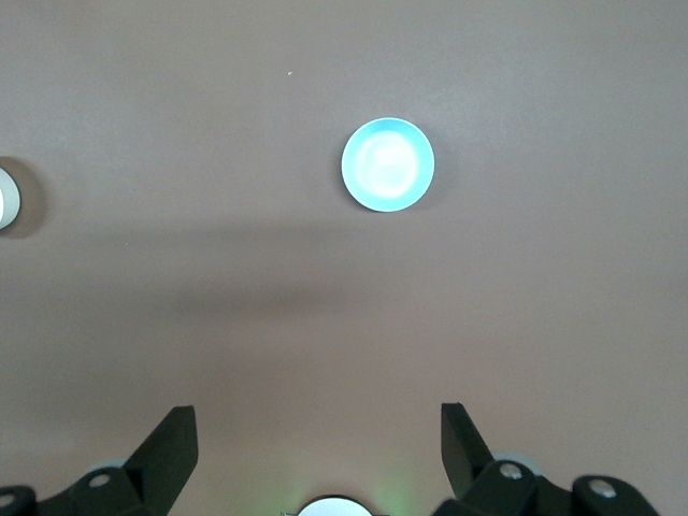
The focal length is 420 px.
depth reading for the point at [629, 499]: 9.1 centimeters
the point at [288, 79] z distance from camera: 55.9 centimeters
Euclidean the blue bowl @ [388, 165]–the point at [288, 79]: 17.8 centimeters
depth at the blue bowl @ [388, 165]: 57.5 centimeters
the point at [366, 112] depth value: 56.5 centimeters
